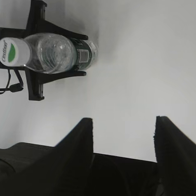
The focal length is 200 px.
Question: what's the in-plane offset to the bottle at (59, 52) from the tool tip's line
I need it in centimetres.
Answer: 8.7 to the left, 0.3 up

Question: Along the approach axis only, how far from the fingertips to the bottle at (59, 52)? I need it in centimetres.
Answer: 18.4

